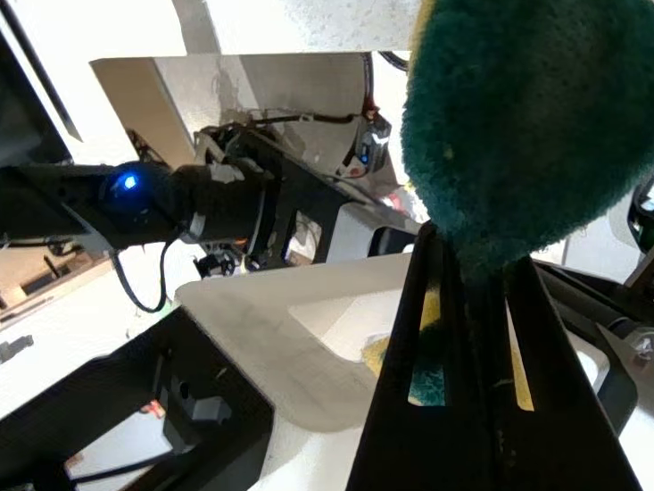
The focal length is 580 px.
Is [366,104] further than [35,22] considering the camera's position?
Yes

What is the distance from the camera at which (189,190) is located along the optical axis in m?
0.61

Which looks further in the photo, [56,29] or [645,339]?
[56,29]

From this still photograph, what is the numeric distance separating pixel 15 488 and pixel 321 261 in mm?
351

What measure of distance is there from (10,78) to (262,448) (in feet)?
4.19

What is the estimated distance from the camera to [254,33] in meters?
0.48

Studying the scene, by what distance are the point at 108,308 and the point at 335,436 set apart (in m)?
3.46

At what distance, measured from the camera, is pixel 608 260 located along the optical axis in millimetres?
1055

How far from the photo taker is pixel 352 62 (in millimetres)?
1969

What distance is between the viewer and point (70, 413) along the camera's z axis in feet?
0.96

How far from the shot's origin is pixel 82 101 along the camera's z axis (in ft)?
4.20

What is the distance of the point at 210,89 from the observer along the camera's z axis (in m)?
3.00

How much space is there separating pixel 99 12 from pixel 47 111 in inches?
24.97

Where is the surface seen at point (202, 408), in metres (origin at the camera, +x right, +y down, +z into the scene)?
(-0.056, 0.074, 0.272)

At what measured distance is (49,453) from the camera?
29.3 centimetres

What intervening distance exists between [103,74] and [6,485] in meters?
1.03

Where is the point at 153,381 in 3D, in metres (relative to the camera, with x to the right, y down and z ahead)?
(-0.089, 0.070, 0.311)

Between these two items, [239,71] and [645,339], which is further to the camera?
[239,71]

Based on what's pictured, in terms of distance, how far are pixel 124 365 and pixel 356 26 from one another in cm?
24.3

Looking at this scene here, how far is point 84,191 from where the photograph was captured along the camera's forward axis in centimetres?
55.2

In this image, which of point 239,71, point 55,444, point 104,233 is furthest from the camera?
point 239,71

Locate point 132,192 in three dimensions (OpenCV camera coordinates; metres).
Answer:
(-0.179, -0.050, 0.569)

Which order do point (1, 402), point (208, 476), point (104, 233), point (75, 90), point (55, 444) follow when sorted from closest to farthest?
point (208, 476), point (55, 444), point (104, 233), point (75, 90), point (1, 402)
